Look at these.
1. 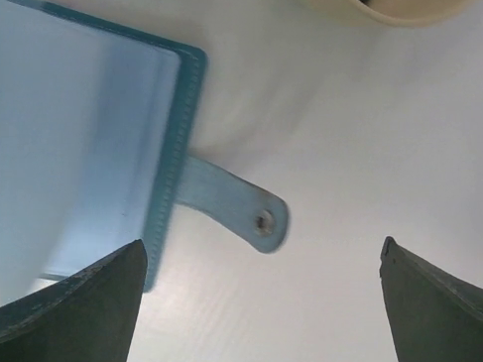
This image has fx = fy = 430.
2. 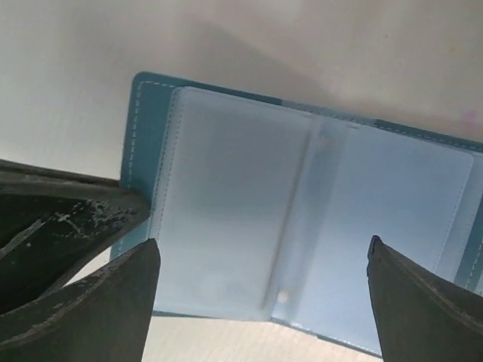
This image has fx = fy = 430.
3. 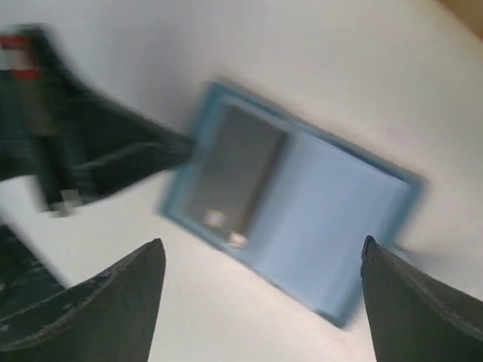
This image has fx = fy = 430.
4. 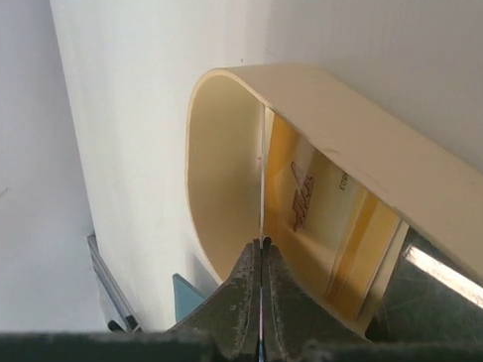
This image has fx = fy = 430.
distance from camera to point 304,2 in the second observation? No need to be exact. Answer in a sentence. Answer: The range from the camera to point 304,2 in the second observation is 18 centimeters.
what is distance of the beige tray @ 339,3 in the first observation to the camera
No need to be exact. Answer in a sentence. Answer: The distance between the camera and the beige tray @ 339,3 in the first observation comes out to 13 centimeters.
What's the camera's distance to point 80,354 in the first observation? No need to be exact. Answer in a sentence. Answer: Point 80,354 in the first observation is at a depth of 10 centimeters.
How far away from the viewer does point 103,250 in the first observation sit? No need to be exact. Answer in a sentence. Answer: In camera coordinates, point 103,250 in the first observation has a depth of 18 centimeters.
